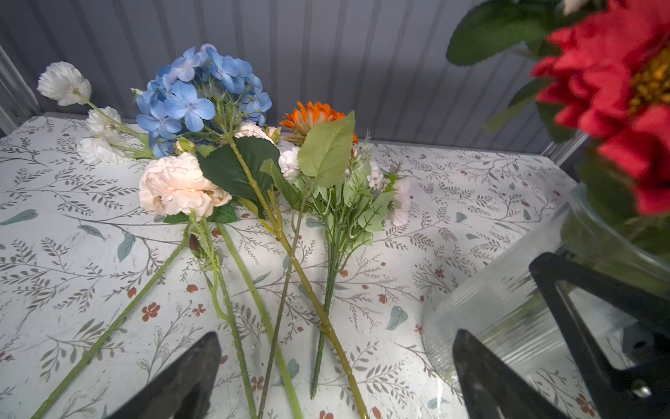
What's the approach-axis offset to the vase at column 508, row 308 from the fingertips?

Close to 7.2 centimetres.

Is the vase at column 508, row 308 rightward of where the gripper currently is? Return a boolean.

true

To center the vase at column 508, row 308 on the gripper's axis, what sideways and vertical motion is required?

The gripper should go 14.0 centimetres right and 6.4 centimetres down.

